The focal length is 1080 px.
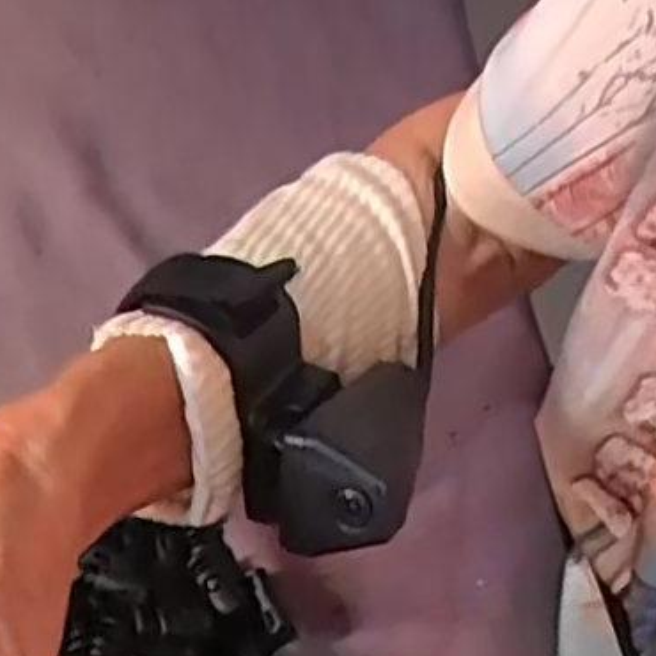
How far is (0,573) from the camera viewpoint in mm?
200

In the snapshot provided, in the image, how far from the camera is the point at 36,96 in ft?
1.799

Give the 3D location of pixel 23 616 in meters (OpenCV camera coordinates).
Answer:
(-0.059, 0.056, 0.201)

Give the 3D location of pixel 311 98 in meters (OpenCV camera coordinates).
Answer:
(-0.011, -0.123, 0.608)

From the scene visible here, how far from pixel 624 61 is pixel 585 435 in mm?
127

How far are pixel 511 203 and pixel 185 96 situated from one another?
0.910ft

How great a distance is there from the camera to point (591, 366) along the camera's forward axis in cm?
35.3

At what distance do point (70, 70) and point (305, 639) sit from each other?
1.065 feet

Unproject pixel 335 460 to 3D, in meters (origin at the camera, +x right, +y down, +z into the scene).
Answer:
(0.002, 0.033, 0.266)

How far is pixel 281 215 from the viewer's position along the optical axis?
1.106 feet

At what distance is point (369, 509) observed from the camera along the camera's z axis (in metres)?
0.267

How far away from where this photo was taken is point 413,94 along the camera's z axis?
643 millimetres

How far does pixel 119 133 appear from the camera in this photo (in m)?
0.538

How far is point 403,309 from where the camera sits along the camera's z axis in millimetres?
343

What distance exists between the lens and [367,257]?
335 mm

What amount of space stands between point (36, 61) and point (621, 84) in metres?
0.355
